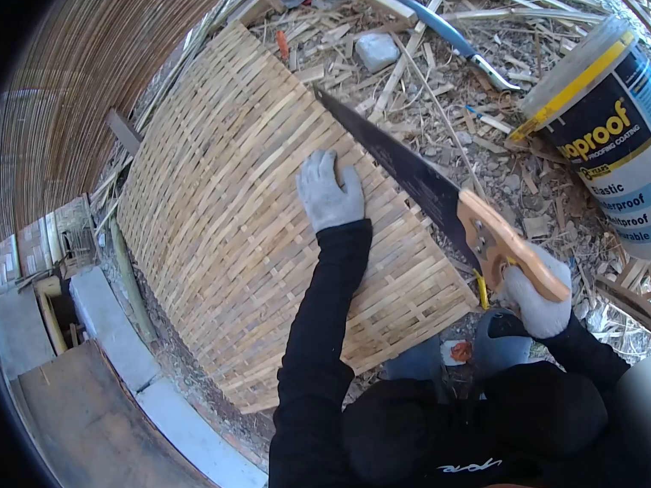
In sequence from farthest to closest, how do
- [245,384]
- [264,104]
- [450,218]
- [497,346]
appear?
[245,384] > [264,104] > [497,346] > [450,218]

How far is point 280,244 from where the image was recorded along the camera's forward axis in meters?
0.558

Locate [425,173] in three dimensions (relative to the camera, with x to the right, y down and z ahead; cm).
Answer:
(12.9, -9.3, 31.6)

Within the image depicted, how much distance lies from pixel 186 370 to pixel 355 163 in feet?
3.466

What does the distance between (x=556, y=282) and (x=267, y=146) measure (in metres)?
0.560

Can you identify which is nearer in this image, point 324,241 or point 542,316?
point 542,316

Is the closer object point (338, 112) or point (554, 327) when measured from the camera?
point (554, 327)

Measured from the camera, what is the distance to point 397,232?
0.453 meters

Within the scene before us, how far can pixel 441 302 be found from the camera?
17.59 inches

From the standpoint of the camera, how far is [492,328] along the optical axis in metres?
0.449

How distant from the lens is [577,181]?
34.9 cm

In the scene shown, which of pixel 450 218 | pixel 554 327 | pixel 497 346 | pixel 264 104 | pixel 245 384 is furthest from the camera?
pixel 245 384

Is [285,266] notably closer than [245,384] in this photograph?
Yes

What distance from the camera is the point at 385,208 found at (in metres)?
0.454

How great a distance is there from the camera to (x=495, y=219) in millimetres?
238

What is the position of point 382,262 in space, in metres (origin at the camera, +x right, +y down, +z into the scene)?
(0.105, 0.035, 0.472)

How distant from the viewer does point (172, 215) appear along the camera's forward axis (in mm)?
711

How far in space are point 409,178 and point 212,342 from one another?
77.4cm

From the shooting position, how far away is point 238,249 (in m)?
0.616

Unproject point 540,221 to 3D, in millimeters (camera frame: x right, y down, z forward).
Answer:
(418, -44, 388)

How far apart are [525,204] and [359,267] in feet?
1.173

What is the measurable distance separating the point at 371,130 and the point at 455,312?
0.361 m

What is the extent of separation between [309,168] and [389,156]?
0.153 m
